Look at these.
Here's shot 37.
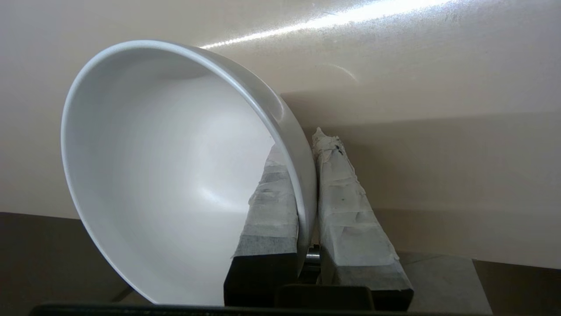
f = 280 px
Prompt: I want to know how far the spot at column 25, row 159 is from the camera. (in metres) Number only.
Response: 0.331

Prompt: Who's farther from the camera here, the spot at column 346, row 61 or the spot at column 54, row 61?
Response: spot at column 54, row 61

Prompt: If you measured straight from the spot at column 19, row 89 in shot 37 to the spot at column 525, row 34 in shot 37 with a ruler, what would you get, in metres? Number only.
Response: 0.436

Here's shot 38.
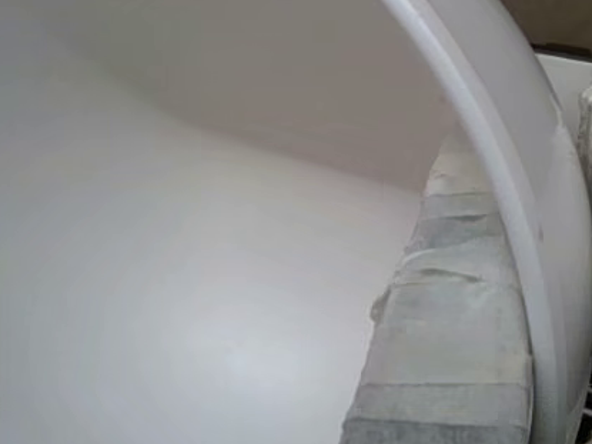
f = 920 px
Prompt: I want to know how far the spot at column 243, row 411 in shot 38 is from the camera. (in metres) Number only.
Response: 0.164

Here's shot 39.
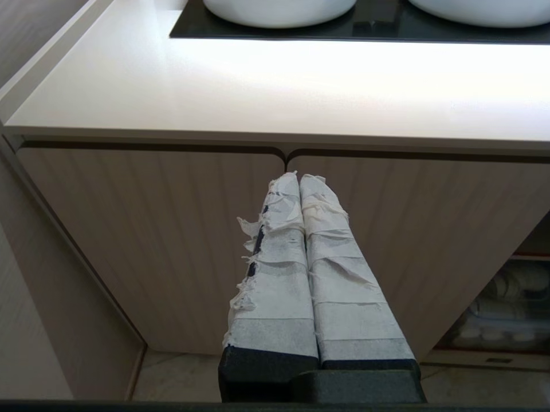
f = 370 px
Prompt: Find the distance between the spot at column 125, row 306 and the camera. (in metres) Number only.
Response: 0.981

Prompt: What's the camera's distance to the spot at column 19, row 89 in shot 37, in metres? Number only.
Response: 0.300

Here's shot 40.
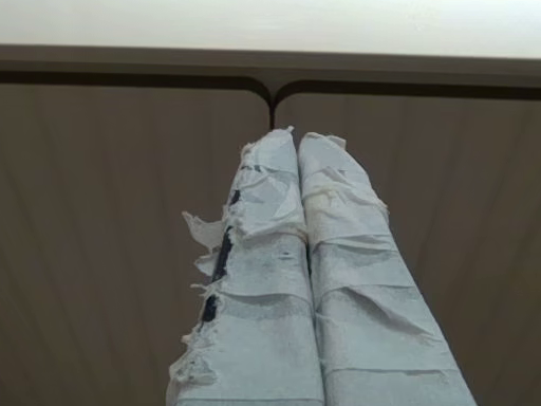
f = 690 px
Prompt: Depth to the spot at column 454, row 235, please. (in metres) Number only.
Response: 0.665

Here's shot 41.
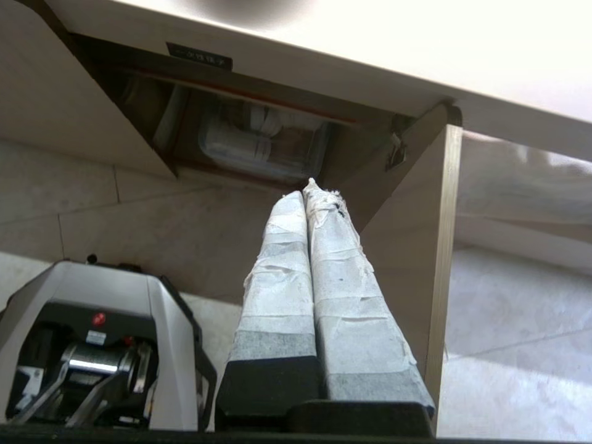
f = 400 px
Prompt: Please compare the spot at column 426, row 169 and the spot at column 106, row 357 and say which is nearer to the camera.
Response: spot at column 426, row 169

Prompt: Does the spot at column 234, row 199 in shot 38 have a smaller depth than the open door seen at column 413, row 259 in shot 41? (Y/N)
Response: Y

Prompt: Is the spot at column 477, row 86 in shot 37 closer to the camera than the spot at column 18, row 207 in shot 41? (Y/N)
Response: Y

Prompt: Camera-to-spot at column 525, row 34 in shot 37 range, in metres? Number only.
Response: 0.143

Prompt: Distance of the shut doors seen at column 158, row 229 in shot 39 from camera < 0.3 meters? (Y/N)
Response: N

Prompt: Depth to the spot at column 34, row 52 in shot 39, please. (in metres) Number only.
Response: 0.675

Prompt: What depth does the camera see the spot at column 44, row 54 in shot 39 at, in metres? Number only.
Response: 0.614

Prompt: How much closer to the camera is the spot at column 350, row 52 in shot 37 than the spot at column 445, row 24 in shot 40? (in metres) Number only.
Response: 0.357

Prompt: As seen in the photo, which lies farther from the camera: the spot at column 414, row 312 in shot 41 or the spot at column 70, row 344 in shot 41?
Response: spot at column 70, row 344 in shot 41

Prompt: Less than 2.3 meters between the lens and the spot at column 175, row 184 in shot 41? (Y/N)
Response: Y

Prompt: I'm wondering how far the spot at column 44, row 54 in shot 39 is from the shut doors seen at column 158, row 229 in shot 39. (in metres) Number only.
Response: 0.351

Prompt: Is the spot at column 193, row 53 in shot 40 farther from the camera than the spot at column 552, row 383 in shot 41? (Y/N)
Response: N

